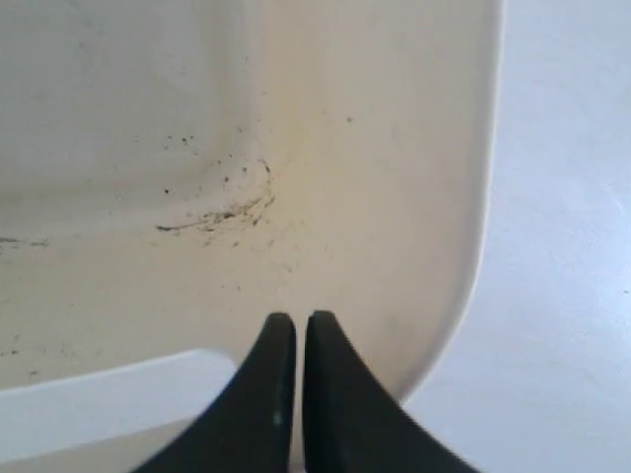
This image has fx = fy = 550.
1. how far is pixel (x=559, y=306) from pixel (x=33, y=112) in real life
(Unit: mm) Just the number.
295
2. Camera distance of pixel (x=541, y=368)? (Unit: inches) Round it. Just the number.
14
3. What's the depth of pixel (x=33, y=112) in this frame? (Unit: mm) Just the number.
211
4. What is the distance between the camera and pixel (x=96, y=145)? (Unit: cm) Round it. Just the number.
22
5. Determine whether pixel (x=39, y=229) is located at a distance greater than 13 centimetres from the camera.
Yes.
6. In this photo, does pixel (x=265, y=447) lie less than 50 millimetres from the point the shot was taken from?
No.
